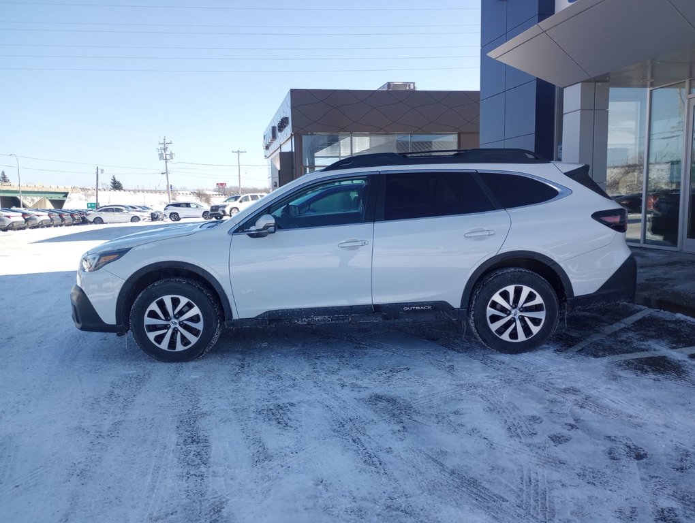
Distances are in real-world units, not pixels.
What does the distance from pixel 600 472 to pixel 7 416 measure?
13.0 ft

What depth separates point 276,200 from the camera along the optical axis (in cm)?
498

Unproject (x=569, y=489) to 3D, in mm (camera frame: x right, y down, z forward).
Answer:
(1161, 1196, 2842)

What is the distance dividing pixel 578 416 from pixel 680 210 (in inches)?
323

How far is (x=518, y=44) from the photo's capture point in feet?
31.7

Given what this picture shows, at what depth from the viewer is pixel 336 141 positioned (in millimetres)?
28609

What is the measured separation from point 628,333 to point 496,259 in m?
1.92

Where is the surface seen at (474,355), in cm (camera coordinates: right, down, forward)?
(120, 88, 511)

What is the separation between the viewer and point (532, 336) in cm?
499

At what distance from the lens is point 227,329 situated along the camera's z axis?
6.20 m

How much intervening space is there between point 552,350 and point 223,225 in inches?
131

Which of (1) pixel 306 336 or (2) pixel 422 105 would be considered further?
(2) pixel 422 105

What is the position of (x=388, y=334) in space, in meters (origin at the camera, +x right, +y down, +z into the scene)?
(0.44, 0.79, 5.89)

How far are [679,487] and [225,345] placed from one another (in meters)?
4.08

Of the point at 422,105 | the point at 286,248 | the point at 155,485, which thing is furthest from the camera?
the point at 422,105

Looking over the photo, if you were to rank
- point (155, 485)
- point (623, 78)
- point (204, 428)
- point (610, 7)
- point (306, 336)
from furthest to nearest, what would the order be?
point (623, 78)
point (610, 7)
point (306, 336)
point (204, 428)
point (155, 485)

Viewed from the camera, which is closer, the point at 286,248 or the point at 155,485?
the point at 155,485

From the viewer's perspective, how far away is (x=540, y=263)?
5.09 meters

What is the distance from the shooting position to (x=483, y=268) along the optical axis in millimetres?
4934

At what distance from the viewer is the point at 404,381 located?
4441 mm

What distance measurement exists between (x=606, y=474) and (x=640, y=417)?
2.89 ft

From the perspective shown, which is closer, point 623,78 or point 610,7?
point 610,7

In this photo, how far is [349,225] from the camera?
4895 mm
